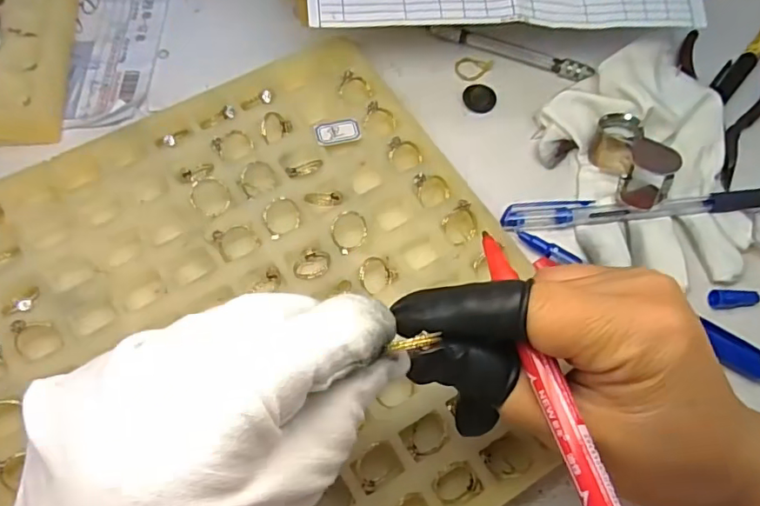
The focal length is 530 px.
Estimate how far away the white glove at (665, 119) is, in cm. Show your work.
Edges: (621, 48), (733, 282)
True size ≈ 13.9 cm
Size in the image = √((733 - 621)² + (282 - 48)²) = 259 px
Depth = focal length · true size / size in the image = 530 · 13.9 / 259 = 28.4 cm
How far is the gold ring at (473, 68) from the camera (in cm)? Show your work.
Edges: (454, 68), (491, 68)
True size ≈ 2.3 cm
Size in the image = 491 - 454 = 37 px
Depth = focal length · true size / size in the image = 530 · 2.3 / 37 = 32.9 cm
